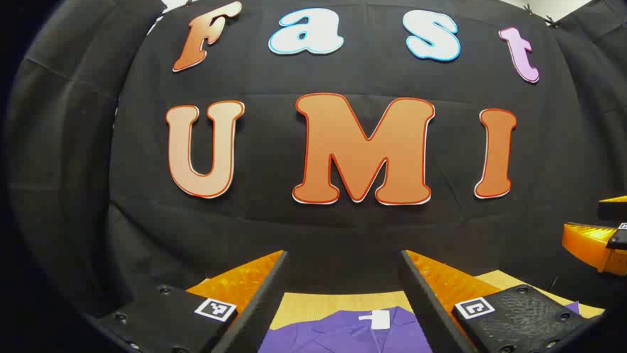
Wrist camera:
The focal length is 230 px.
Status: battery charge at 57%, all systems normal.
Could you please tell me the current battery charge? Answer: The battery charge is 57%.
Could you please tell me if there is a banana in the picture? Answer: No, there is no banana in view.
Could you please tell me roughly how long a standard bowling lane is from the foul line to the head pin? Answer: It is 60 feet, or about 18.3 metres, from the foul line to the head pin.
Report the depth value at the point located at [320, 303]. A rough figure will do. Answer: 64 cm
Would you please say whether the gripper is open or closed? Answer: It is open.
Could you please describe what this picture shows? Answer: A gripper with black and orange fingers is held over a purple garment on a yellowish surface, in front of a black backdrop with large letters reading "Fast UMI".
